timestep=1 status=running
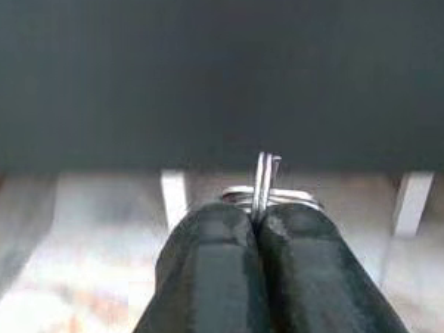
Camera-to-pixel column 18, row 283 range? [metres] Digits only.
0.984
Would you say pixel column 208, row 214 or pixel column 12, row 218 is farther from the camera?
pixel column 12, row 218
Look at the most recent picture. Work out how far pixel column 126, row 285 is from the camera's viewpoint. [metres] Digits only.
0.978
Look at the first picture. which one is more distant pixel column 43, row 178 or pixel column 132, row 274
pixel column 43, row 178
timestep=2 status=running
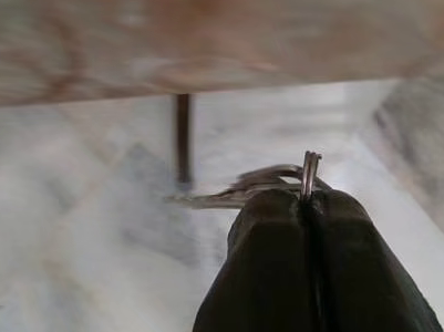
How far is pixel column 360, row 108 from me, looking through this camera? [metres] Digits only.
0.694
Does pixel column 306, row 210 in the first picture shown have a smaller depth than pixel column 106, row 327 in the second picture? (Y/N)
Y
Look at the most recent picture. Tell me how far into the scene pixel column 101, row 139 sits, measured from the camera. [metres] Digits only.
0.678
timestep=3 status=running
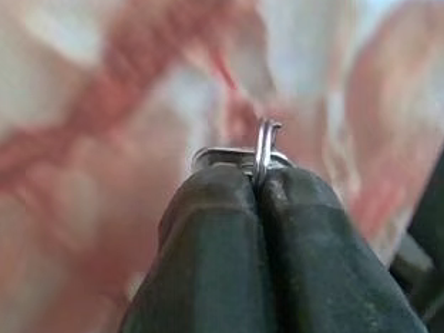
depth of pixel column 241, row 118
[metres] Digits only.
0.151
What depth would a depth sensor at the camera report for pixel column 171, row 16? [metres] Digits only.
0.121
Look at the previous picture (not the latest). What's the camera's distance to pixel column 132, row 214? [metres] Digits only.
0.661
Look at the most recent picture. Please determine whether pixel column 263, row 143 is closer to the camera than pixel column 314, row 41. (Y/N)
Y
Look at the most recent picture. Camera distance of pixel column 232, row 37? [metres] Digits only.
0.137
